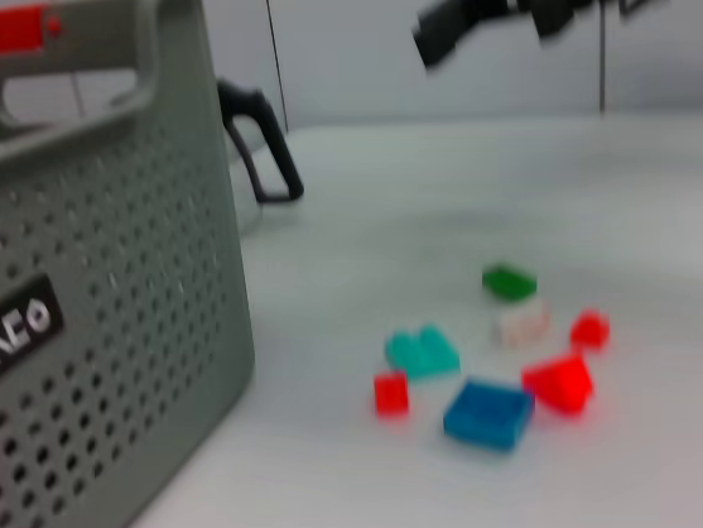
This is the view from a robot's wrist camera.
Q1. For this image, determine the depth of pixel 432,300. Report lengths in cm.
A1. Approximately 47.2 cm.

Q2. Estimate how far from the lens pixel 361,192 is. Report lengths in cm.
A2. 68.6 cm.

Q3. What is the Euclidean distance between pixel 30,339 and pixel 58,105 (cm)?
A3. Just about 40.7 cm.

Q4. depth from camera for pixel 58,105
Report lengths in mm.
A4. The depth is 606 mm.

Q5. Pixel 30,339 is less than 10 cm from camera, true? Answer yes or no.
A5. No.

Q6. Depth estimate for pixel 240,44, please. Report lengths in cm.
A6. Around 92.2 cm.

